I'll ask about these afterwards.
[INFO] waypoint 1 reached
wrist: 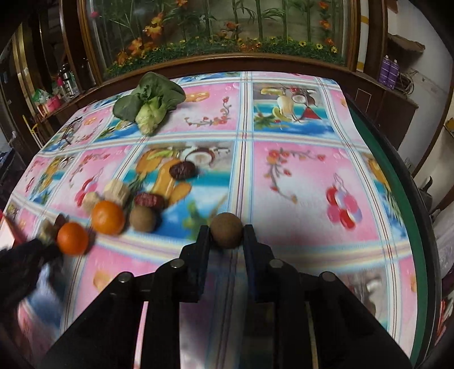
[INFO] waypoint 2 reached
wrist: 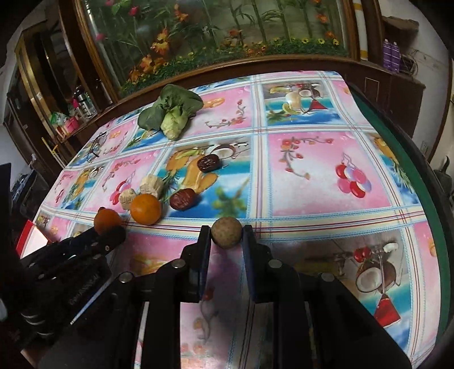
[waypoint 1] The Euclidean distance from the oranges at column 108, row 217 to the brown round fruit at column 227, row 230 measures 3.6 inches.
